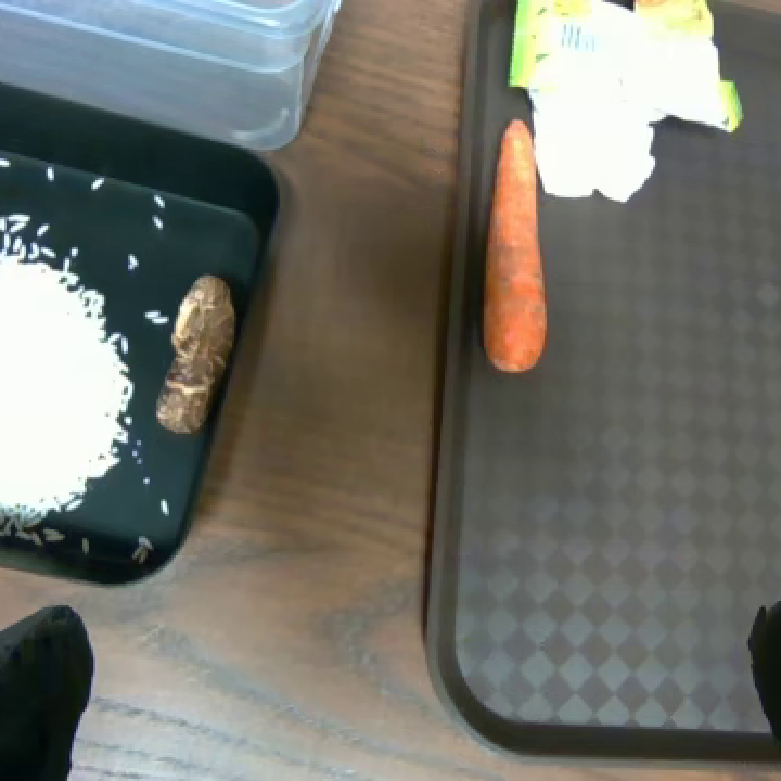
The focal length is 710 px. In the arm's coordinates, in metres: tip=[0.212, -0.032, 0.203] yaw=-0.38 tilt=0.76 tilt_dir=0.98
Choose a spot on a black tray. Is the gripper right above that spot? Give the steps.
Black tray: at (738, 456)
Spot straight below the gripper: (319, 610)
Offset right in the picture ≈ 0.203 m
Offset up in the picture ≈ 0.074 m
Picture right, in the arm's axes = (cos(yaw), sin(yaw)) = (cos(-0.38), sin(-0.38)) = (0.929, -0.371)
Picture up, in the arm's axes = (-sin(yaw), cos(yaw)) = (0.371, 0.929)
Move = offset right × picture right + offset up × picture up = 0.203 × (0.929, -0.371) + 0.074 × (0.371, 0.929) = (0.216, -0.007) m
Goal = tip + move = (0.212, -0.032) + (0.216, -0.007) = (0.428, -0.039) m
Length of the move = √(0.216² + (-0.007)²) = 0.216 m
Lined up (within 0.02 m)? 0.216 ≥ 0.02, so no
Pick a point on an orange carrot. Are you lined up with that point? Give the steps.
Orange carrot: at (517, 322)
Spot straight below the gripper: (319, 610)
Offset right in the picture ≈ 0.080 m
Offset up in the picture ≈ 0.124 m
Picture right, in the arm's axes = (cos(yaw), sin(yaw)) = (cos(-0.38), sin(-0.38)) = (0.929, -0.371)
Picture up, in the arm's axes = (-sin(yaw), cos(yaw)) = (0.371, 0.929)
Move = offset right × picture right + offset up × picture up = 0.080 × (0.929, -0.371) + 0.124 × (0.371, 0.929) = (0.120, 0.086) m
Goal = tip + move = (0.212, -0.032) + (0.120, 0.086) = (0.332, 0.054) m
Length of the move = √(0.120² + 0.086²) = 0.148 m
Lined up (within 0.02 m)? 0.148 ≥ 0.02, so no
